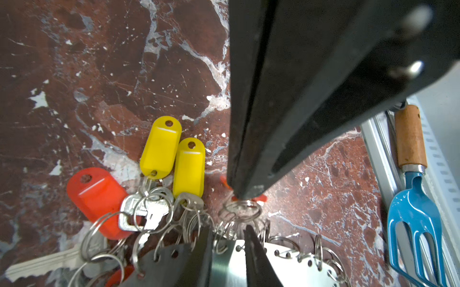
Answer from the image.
Operator: With the gripper fingers opening to 1 cm, is the yellow key tag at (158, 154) too wide to fit between them? Return JSON.
Robot: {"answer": true}
Operator: Which horizontal direction must the yellow key tag itself travel to be centred in the picture? Return JSON.
Robot: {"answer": "right"}
Operator: which way should the red key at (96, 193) move sideways to be horizontally centered in the image? one word please. Return JSON.
Robot: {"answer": "right"}
